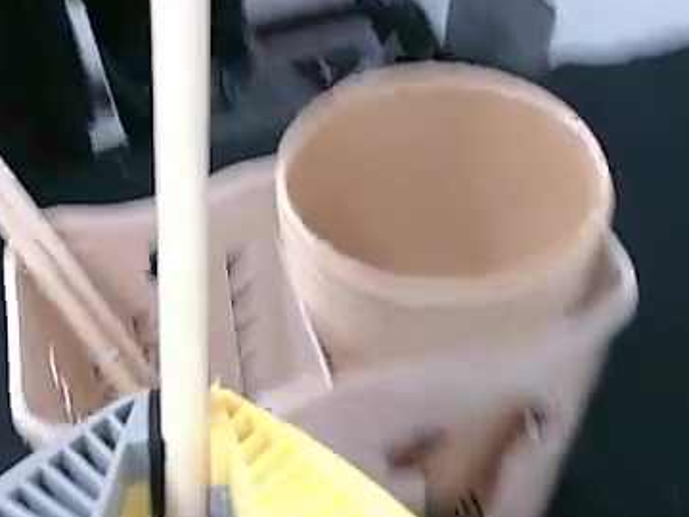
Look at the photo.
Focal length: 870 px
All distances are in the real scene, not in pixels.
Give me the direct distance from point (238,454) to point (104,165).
435mm
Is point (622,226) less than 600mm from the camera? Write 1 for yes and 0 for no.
1
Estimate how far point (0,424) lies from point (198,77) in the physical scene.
321mm
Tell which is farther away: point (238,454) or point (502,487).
point (502,487)
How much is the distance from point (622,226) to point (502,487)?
242mm
